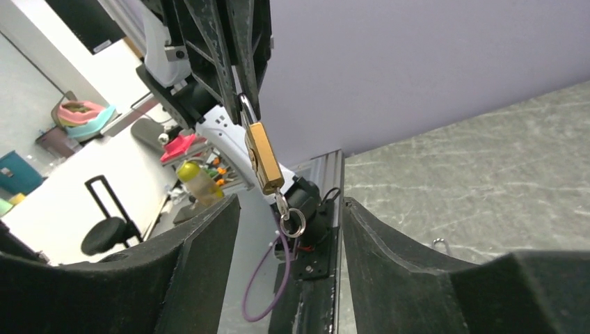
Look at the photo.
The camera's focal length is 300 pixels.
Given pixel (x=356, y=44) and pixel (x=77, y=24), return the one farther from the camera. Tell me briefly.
Farther: pixel (x=77, y=24)
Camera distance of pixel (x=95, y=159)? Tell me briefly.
It's 103.4 in away.
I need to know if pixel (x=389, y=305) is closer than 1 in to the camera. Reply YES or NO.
NO
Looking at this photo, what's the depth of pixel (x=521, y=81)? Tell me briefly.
I'd estimate 26.0 in.
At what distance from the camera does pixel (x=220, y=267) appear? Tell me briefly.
The depth is 4.6 in.
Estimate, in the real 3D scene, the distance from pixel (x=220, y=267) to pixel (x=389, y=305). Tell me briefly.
~2.8 in
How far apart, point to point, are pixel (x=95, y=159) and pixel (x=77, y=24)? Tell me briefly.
87.0 in
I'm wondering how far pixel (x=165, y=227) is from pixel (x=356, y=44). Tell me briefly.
Roughly 101.8 in.
